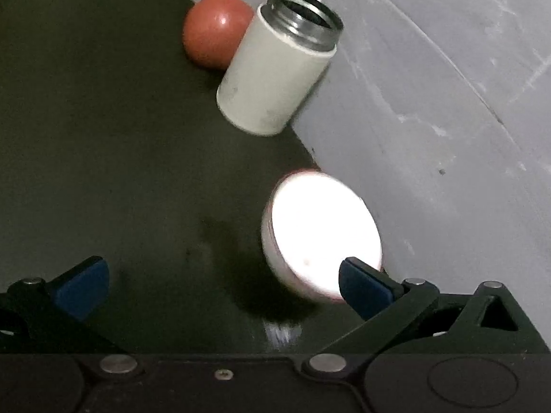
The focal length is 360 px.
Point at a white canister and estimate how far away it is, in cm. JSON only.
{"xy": [277, 66], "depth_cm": 24.0}
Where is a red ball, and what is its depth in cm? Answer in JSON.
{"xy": [213, 30], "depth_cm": 27.6}
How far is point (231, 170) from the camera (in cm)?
26.0
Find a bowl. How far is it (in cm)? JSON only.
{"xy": [320, 235], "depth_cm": 21.4}
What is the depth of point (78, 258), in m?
0.185
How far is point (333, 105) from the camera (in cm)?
27.5
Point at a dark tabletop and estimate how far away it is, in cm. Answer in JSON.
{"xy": [29, 133], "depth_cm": 21.6}
